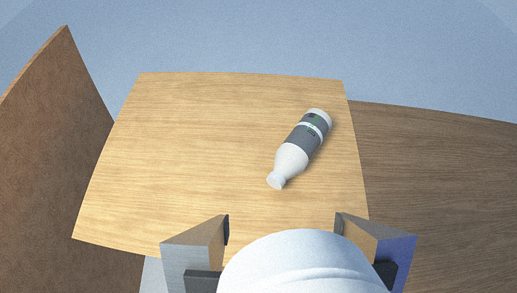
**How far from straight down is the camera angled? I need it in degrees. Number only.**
36

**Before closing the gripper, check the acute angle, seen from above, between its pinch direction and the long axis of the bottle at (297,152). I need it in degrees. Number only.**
56

